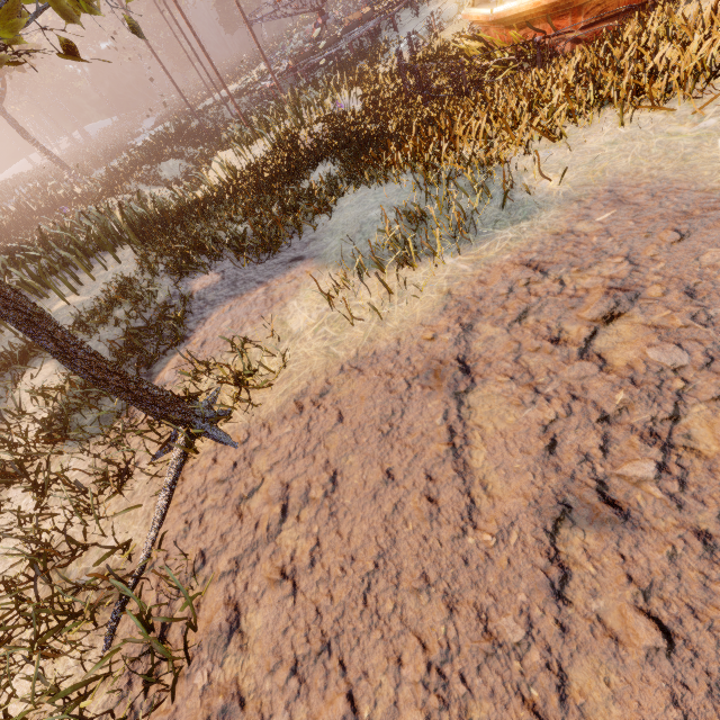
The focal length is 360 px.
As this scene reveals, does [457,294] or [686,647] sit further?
[457,294]

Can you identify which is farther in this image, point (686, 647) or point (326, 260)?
point (326, 260)

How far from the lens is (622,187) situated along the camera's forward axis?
3.46 metres

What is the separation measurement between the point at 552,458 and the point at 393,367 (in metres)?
1.46

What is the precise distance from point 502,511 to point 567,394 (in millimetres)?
917

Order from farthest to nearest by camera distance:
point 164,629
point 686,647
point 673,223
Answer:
point 673,223 → point 164,629 → point 686,647

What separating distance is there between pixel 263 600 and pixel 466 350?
2358mm

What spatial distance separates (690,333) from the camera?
7.73ft

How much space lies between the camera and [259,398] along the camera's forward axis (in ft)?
12.2

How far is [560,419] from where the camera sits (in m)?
2.36

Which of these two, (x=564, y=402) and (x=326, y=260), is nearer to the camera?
(x=564, y=402)

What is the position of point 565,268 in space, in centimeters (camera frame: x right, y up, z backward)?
(179, 80, -313)

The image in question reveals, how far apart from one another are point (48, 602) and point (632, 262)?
5263 millimetres

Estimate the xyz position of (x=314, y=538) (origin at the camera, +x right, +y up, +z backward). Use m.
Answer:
(-0.32, -1.26, -2.54)

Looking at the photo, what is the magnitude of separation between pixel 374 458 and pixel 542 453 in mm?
1160

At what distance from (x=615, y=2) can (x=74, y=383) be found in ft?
43.0

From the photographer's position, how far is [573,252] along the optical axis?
3205 millimetres

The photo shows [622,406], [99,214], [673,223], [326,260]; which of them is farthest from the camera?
[99,214]

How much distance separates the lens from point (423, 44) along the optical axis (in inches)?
600

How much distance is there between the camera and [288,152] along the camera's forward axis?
11.6 meters

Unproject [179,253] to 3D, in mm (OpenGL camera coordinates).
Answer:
(-3499, 2060, -6977)

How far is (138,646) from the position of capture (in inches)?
98.5

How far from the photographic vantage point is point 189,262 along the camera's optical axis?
257 inches
